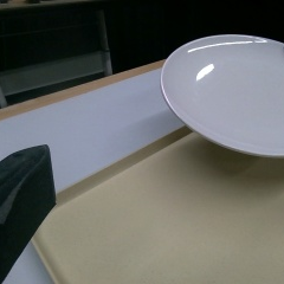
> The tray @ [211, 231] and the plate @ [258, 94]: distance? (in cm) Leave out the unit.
17.4
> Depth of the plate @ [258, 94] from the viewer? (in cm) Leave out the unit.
29.8
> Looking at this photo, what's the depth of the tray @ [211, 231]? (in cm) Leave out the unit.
22.3
